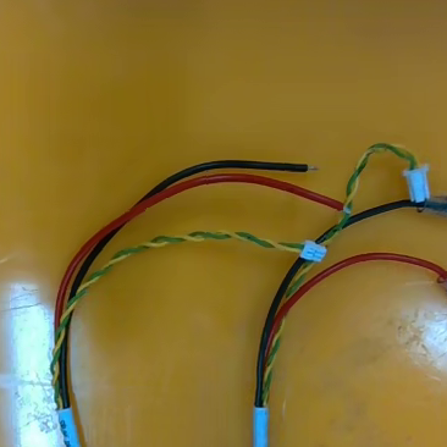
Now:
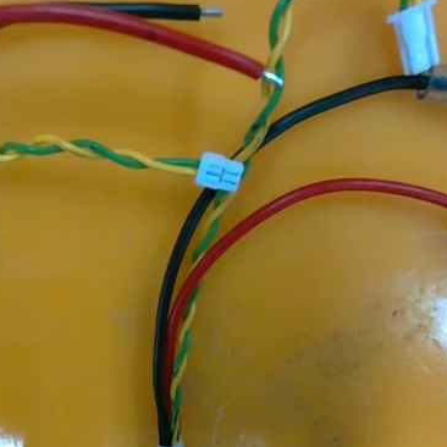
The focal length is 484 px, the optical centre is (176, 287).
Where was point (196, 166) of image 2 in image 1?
[300, 248]
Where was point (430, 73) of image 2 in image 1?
[424, 202]
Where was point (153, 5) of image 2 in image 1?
[283, 163]
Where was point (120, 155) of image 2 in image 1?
[260, 240]
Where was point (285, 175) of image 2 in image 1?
[342, 250]
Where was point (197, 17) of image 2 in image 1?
[305, 170]
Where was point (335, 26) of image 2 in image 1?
[376, 174]
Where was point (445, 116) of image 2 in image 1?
[432, 220]
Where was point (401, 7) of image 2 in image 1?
[410, 169]
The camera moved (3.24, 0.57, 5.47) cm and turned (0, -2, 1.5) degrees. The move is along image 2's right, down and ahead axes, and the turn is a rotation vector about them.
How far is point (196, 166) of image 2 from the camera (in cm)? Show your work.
Same point in image 1: (300, 248)
Lens distortion: small
Corrected for the turn = (300, 248) rotated by (0, 2, -1.5) degrees = (317, 244)
Parallax in x = 317 − 196 = 121 px
Pixels from centre = 317 − 176 = 141 px
Depth = (focal length × move right − pixels from centre × move ahead) / parallax = (484 × 3.24 − 141 × 5.47) / 121 = (1568.16 − 771.27) / 121 = 796.89 / 121 = 6.6 cm
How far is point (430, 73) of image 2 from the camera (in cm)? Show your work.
Same point in image 1: (424, 202)
Lens distortion: small
Corrected for the turn = (424, 202) rotated by (0, 2, -1.5) degrees = (443, 194)
Parallax in y = 194 − 73 = 121 px
Pixels from centre = 194 − 287 = -93 px
Depth = (focal length × move down − pixels from centre × move ahead) / parallax = (484 × 0.57 − (-93) × 5.47) / 121 = (275.88 − (-508.71)) / 121 = 784.59 / 121 = 6.5 cm
